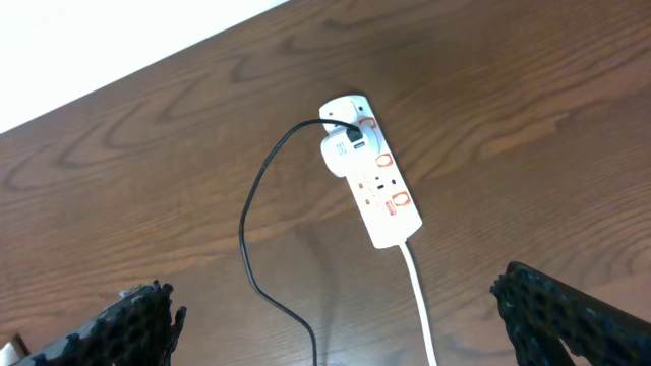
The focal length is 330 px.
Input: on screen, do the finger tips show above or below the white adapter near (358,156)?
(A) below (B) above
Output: A
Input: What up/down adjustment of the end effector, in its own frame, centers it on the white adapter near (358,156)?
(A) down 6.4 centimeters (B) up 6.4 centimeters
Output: A
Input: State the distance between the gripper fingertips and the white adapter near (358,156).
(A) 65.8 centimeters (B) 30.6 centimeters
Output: B
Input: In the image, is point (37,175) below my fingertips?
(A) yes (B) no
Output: B
